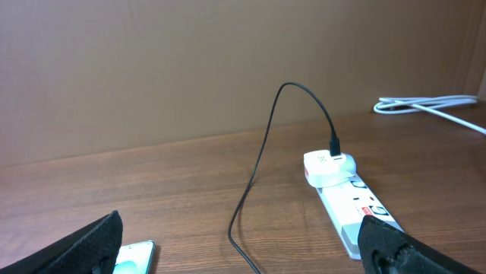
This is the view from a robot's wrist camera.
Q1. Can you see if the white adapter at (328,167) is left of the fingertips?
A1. No.

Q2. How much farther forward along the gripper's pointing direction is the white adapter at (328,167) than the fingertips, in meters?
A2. 0.221

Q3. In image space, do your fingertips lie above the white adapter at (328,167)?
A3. No.

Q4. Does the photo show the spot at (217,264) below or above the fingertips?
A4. Below.

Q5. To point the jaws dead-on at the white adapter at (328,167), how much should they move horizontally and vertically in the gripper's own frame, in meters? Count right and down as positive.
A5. [0.120, 0.110]

